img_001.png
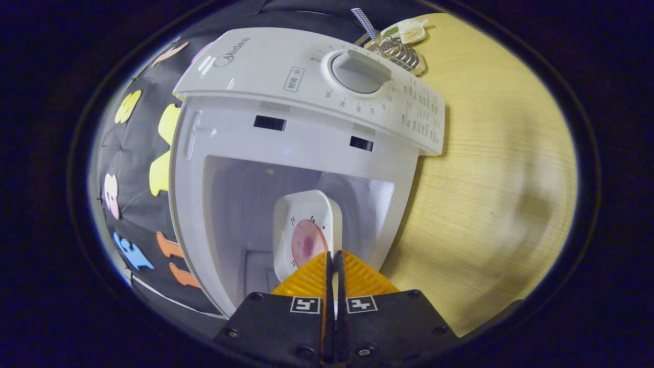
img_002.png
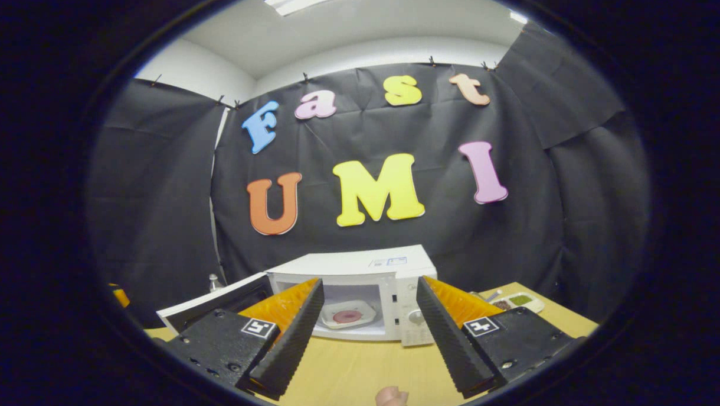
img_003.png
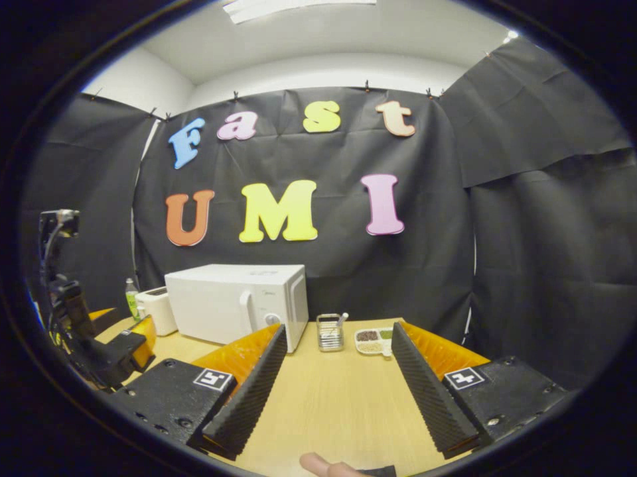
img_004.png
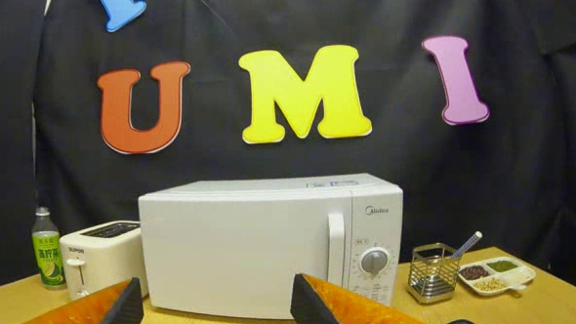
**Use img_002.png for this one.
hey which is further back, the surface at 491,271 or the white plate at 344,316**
surface at 491,271

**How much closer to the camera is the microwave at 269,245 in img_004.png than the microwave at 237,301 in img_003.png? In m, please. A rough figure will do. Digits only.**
0.11

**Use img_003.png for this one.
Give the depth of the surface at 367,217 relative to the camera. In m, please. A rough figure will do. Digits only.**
0.88

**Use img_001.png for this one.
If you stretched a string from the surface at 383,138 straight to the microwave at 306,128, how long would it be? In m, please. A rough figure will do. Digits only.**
0.07

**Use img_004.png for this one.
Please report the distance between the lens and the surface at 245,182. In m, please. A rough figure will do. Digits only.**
0.65

